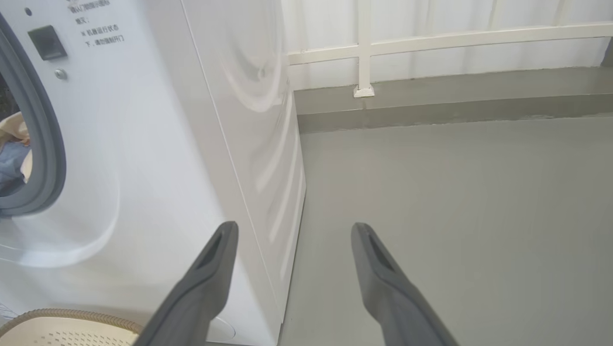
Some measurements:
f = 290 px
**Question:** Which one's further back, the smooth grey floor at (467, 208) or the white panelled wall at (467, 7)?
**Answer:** The white panelled wall

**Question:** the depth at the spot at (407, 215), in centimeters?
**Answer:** About 68.6 centimeters

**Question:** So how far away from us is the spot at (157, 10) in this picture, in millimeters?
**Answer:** About 189 millimeters

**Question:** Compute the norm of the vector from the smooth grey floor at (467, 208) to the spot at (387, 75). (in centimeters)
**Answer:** About 71.0 centimeters

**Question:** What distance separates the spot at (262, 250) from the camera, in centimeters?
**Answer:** About 37.5 centimeters

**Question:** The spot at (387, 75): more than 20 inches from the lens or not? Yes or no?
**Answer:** Yes

